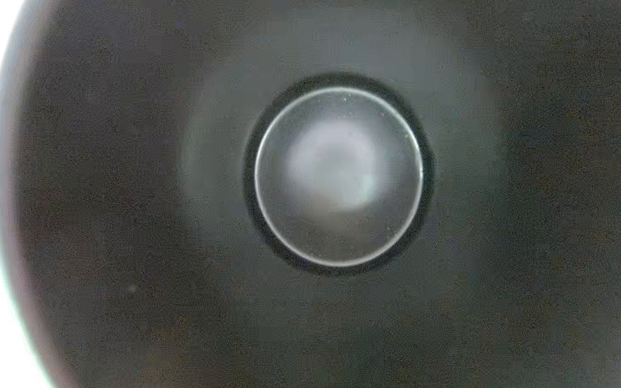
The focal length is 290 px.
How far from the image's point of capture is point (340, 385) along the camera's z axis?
0.07 metres

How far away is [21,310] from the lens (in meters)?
0.07

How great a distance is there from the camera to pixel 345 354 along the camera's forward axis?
107 mm

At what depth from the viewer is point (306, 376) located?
0.10m

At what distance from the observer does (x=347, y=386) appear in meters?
0.07
